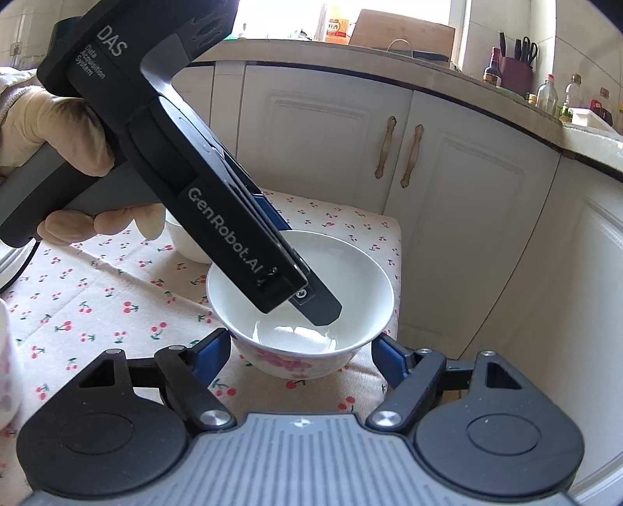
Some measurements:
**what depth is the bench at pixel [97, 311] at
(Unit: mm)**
The camera is 206 mm from the bench at pixel [97, 311].

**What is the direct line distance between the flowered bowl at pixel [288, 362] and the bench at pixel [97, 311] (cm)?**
Estimated: 19.5 cm.

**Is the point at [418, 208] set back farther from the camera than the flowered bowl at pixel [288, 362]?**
yes

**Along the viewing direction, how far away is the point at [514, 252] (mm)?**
It's 577 mm away.

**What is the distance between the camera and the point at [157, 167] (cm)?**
About 8.0 cm from the camera.

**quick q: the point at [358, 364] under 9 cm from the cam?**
no

